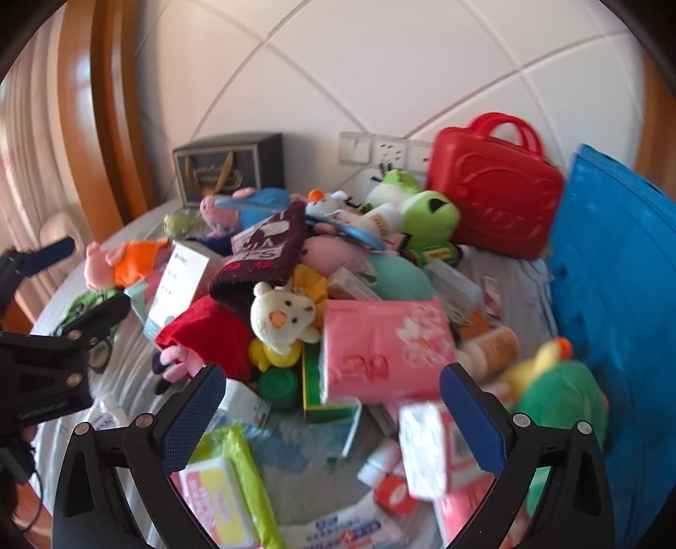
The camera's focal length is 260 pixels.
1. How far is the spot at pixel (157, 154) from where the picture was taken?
approx. 0.602 metres
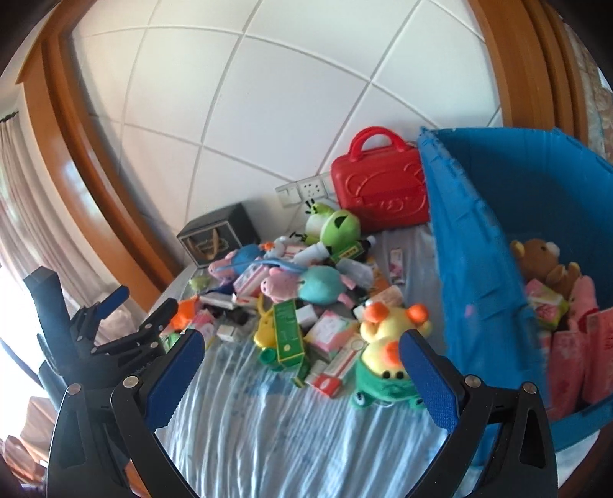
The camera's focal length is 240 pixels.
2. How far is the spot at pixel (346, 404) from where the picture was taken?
approx. 0.373 metres
